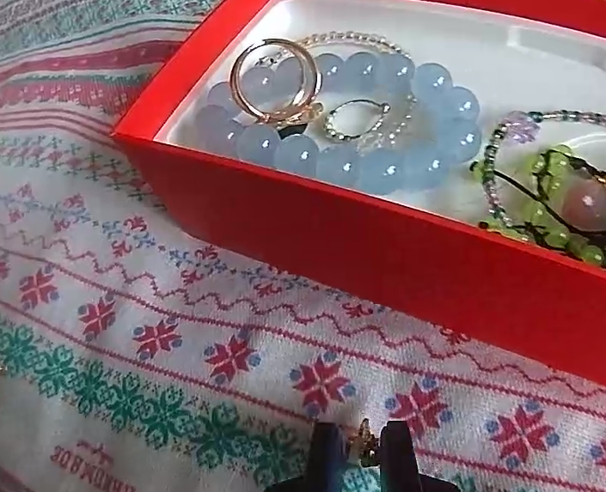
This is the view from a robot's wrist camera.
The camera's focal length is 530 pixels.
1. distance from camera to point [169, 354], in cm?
I'd estimate 16 cm.
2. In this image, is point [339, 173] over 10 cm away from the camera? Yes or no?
yes
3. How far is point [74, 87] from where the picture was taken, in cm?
About 24 cm.
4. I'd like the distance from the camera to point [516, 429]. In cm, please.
The camera is 12 cm from point [516, 429].
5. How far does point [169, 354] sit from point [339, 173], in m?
roughly 0.08 m
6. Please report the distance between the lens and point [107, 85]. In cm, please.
It's roughly 24 cm from the lens.
